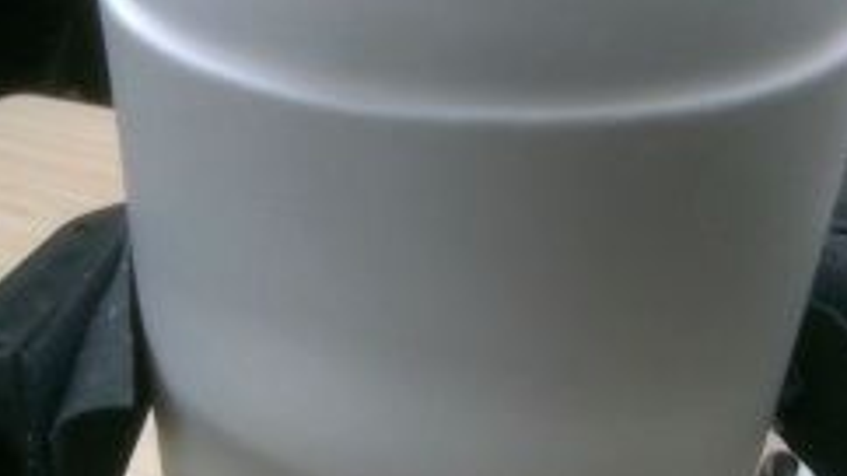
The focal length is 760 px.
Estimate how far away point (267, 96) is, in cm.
4.9
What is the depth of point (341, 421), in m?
0.060
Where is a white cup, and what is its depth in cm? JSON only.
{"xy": [488, 92], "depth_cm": 4.6}
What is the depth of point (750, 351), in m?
0.064
